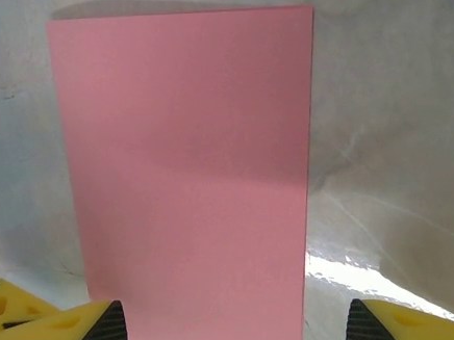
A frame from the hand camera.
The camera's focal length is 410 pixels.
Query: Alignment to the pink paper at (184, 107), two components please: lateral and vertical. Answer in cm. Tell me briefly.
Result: Translate 1.5 centimetres left and 3.5 centimetres up.
